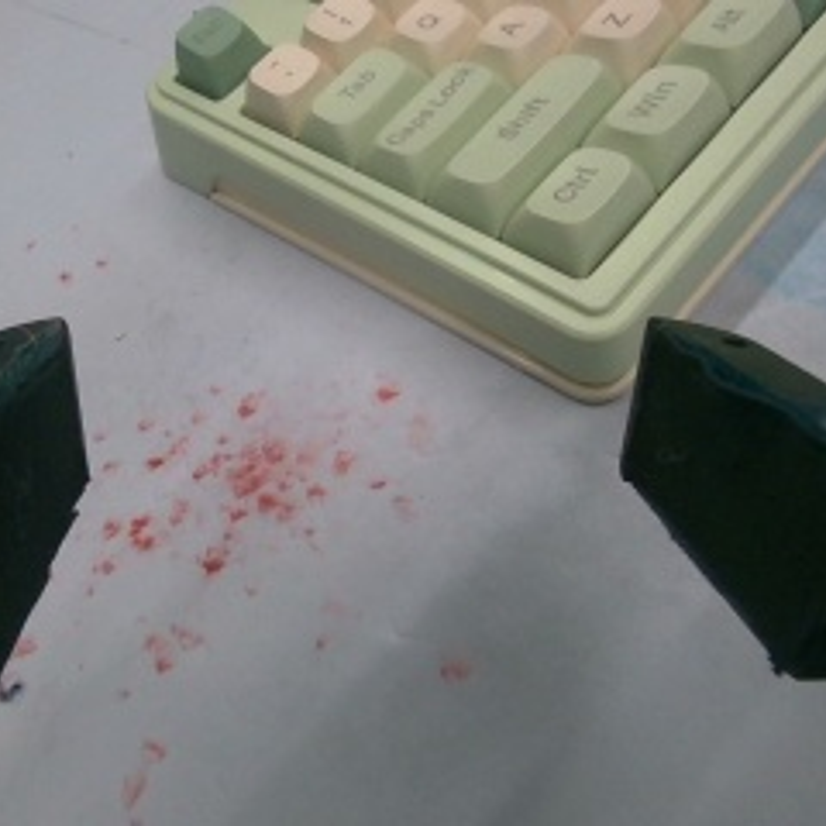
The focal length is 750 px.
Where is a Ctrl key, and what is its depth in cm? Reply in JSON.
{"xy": [573, 221], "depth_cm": 12.8}
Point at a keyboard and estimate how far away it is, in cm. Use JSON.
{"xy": [531, 160], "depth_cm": 13.8}
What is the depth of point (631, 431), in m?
0.101
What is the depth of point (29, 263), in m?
0.224
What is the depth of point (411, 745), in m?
0.122
